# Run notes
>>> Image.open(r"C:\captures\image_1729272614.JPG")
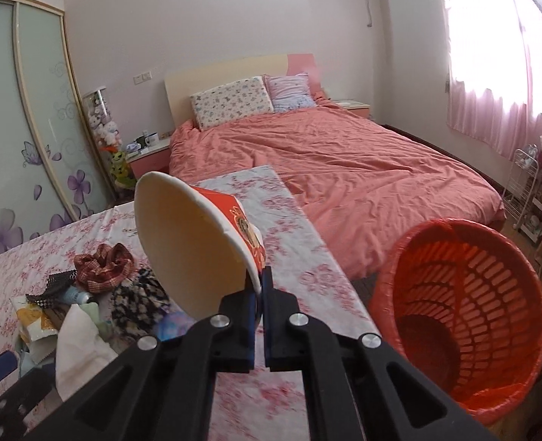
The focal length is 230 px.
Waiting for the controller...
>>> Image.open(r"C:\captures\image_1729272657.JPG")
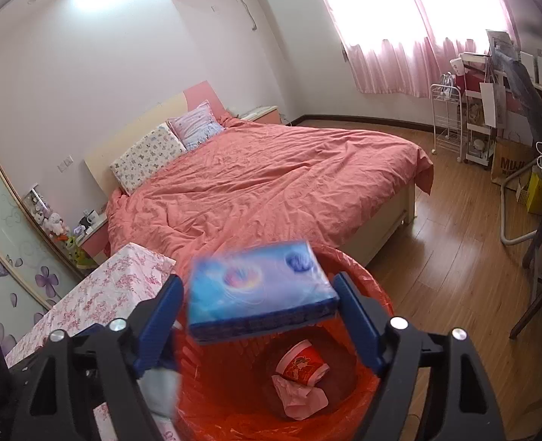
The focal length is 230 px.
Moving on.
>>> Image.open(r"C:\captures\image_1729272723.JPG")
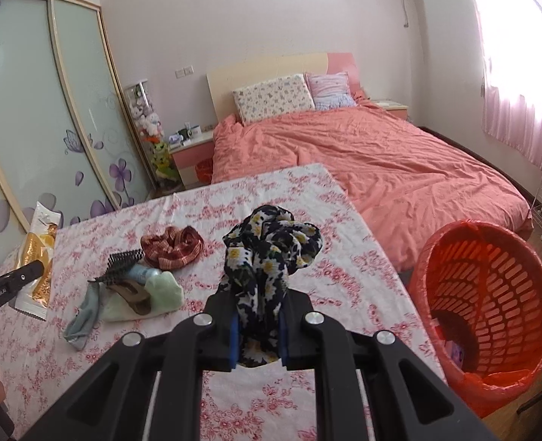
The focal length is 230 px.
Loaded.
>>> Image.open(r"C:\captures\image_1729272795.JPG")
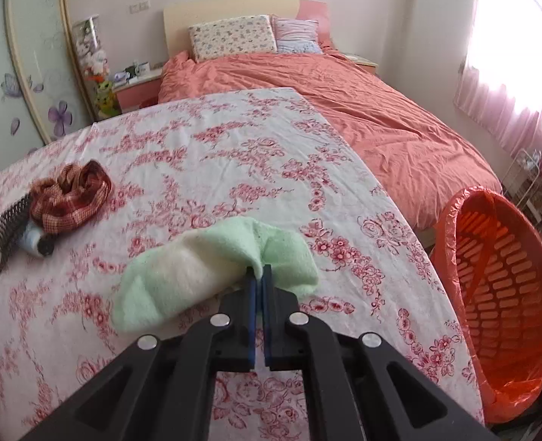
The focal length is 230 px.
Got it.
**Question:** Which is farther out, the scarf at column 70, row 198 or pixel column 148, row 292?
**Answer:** The scarf at column 70, row 198.

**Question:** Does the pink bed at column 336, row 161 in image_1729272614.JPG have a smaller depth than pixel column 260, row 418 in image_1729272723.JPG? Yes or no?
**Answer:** No.

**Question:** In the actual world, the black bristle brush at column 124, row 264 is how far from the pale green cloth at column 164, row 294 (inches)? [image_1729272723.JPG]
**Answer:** Approximately 4.5 inches.

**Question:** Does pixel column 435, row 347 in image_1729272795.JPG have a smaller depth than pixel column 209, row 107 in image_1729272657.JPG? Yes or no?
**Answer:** Yes.

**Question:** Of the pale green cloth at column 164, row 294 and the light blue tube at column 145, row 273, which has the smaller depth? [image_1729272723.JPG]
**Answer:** The pale green cloth.

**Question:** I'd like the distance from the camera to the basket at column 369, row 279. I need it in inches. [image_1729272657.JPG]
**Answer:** Approximately 9.0 inches.

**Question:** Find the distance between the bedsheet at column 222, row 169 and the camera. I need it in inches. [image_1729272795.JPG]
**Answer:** Approximately 7.6 inches.

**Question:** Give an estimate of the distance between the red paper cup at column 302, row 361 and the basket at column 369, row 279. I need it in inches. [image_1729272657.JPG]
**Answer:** Approximately 10.4 inches.

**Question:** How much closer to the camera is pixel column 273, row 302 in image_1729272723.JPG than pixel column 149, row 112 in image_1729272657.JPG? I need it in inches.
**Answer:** 69.6 inches.

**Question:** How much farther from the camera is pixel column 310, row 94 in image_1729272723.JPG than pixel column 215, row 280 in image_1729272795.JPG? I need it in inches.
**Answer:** 70.7 inches.

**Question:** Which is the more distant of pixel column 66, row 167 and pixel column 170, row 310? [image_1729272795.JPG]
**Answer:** Pixel column 66, row 167.

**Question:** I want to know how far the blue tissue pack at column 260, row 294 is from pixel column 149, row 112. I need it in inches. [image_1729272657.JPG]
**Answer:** Approximately 93.5 inches.

